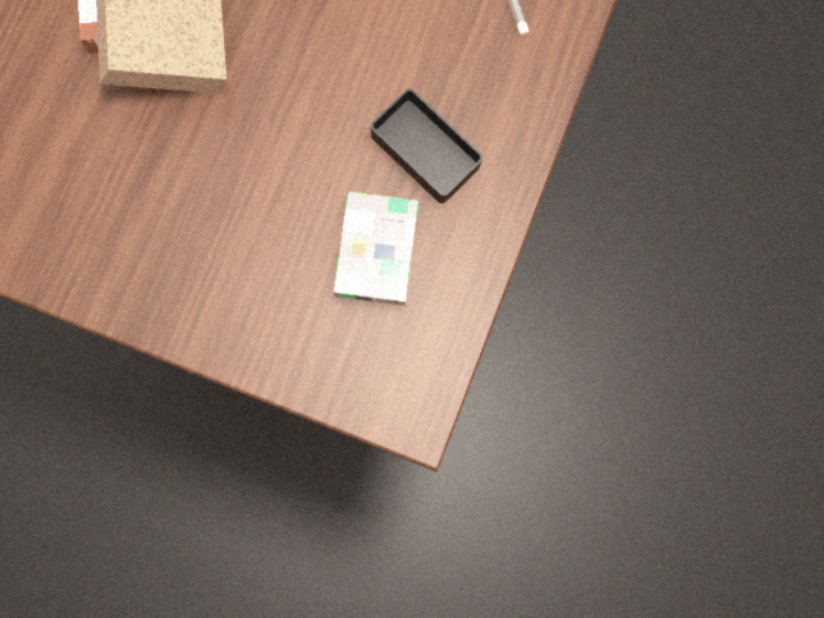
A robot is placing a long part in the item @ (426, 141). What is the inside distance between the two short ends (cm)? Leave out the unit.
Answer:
8
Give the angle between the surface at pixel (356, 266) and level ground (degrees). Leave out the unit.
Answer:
0
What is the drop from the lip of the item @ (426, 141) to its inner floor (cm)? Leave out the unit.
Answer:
2
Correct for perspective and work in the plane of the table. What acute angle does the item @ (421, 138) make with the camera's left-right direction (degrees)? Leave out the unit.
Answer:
45
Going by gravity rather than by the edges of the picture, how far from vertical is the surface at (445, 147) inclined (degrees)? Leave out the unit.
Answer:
89
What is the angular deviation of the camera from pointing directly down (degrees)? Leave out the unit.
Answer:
10
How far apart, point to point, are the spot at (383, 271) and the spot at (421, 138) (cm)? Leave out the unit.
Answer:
12
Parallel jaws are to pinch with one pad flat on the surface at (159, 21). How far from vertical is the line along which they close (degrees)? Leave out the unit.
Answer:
26
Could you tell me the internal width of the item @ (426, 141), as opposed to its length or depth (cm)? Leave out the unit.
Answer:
4
